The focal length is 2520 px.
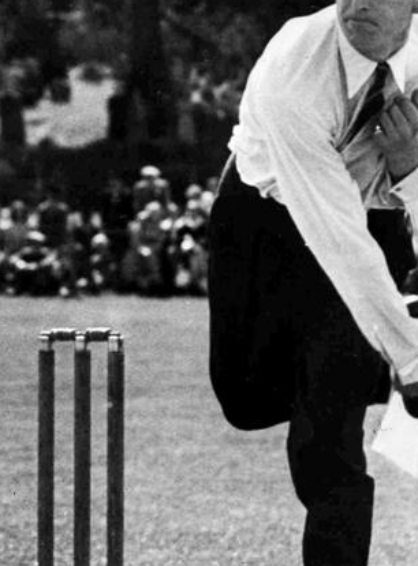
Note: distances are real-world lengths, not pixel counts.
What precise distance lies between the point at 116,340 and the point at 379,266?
3.50 feet

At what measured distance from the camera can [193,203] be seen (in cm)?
3668

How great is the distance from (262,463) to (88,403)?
25.6 ft

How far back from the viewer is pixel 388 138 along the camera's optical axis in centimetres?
622

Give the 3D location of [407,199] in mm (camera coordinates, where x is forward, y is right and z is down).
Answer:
(6392, 504, -211)

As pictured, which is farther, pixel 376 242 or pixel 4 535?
pixel 4 535

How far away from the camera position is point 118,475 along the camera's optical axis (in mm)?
6894

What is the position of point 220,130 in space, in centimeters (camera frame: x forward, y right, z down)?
(5762, 26, -350)

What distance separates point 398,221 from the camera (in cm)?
646

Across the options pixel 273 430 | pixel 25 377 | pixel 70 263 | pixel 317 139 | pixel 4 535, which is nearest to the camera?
pixel 317 139

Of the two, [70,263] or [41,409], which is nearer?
[41,409]

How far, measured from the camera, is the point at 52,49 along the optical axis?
57542mm

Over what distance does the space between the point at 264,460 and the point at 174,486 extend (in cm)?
165

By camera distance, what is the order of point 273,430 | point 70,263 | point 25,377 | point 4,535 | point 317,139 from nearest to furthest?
point 317,139 → point 4,535 → point 273,430 → point 25,377 → point 70,263

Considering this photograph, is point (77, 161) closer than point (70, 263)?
No

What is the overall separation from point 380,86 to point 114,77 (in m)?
59.4

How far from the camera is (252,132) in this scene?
624cm

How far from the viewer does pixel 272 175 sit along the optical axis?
6.23 meters

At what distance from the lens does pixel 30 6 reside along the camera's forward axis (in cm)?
5722

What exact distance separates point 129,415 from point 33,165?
1636 inches

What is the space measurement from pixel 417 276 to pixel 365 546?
2.71ft

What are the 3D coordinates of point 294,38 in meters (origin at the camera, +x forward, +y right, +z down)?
(6.19, 0.21, -0.60)

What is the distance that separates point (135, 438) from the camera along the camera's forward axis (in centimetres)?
1614
